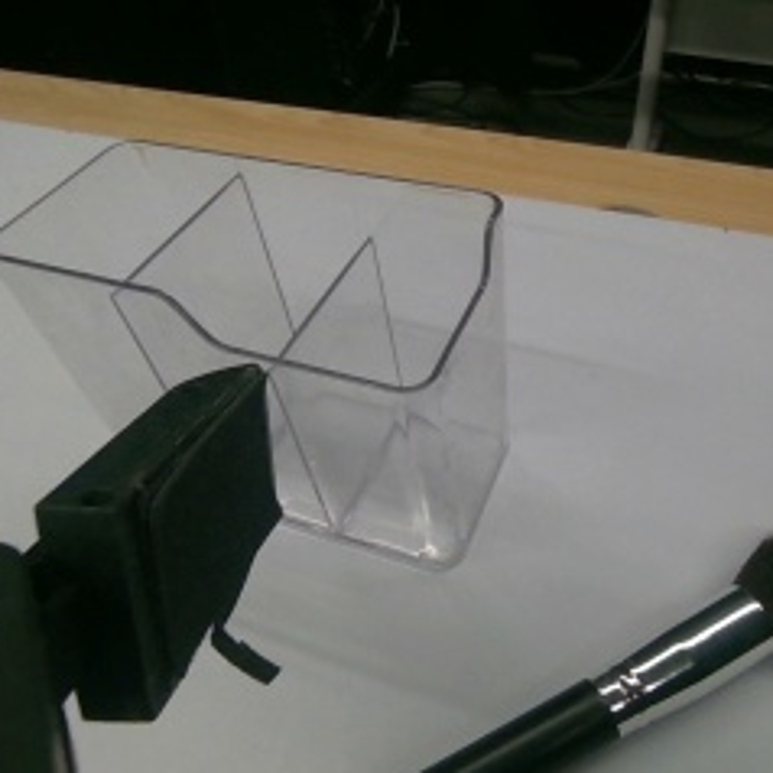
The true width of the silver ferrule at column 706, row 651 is 2 centimeters.
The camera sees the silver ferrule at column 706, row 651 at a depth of 19 centimeters.
